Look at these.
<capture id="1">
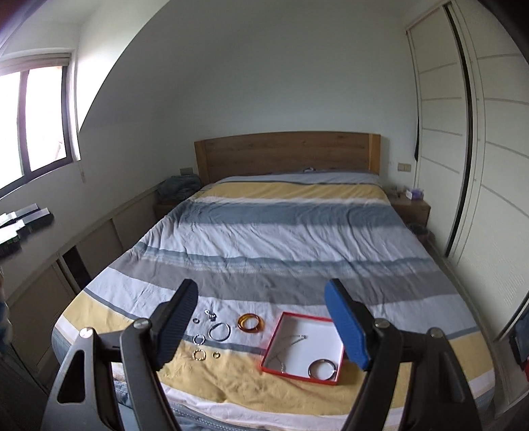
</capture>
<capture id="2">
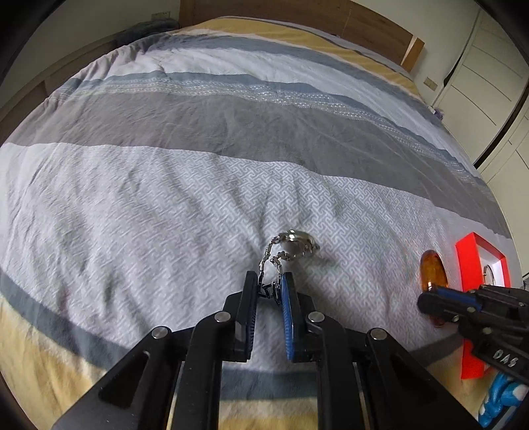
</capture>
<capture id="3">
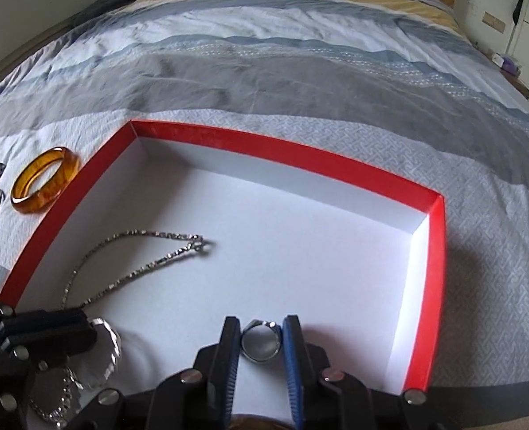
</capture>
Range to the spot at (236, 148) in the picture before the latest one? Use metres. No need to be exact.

0.2 meters

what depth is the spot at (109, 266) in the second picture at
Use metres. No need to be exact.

0.1 meters

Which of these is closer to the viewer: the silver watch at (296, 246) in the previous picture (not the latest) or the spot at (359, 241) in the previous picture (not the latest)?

the silver watch at (296, 246) in the previous picture (not the latest)

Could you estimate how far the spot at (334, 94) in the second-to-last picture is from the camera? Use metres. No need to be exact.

0.3 meters

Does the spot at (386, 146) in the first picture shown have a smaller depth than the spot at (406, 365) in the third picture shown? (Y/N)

N

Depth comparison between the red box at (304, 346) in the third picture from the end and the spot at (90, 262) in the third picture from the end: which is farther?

the spot at (90, 262) in the third picture from the end

